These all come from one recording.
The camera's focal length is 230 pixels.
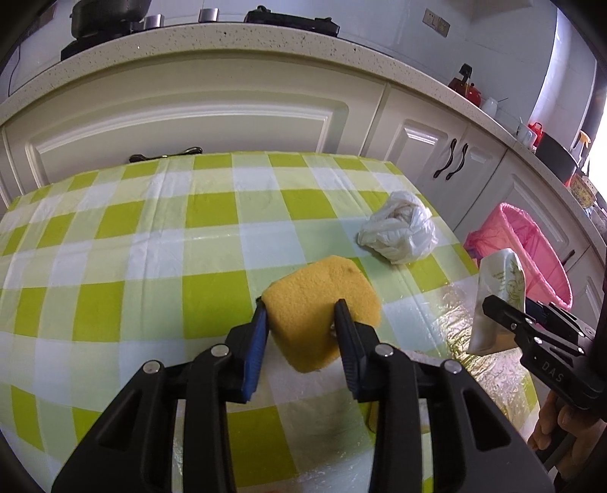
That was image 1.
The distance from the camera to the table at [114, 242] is 18.4cm.
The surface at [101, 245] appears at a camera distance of 17.8cm.
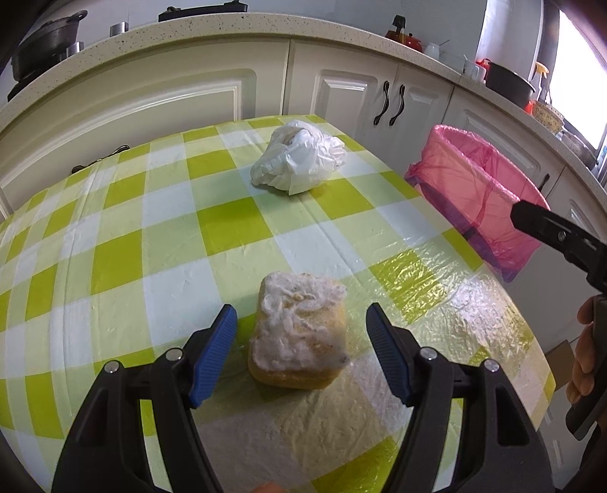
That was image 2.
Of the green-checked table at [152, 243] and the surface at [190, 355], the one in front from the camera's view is the surface at [190, 355].
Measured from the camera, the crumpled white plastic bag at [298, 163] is 18.5cm away.
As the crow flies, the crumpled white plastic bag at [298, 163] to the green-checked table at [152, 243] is 14.3cm.
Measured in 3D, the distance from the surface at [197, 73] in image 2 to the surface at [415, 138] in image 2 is 67.2cm.
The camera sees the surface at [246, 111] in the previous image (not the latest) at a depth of 31.0cm.
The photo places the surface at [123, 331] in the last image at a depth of 12.2cm.
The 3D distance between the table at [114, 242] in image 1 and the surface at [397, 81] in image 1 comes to 46.1cm.
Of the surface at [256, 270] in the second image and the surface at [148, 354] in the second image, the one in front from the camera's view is the surface at [148, 354] in the second image.
